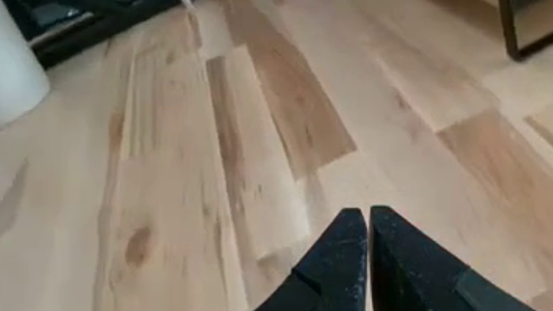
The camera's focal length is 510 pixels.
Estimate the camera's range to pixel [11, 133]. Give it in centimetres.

57.9 centimetres

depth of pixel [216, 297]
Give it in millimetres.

275 millimetres

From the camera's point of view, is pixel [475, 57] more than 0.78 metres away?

No

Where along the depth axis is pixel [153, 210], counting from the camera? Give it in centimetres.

35.9 centimetres

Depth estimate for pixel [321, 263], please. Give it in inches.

3.0 inches

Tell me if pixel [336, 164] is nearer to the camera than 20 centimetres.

No

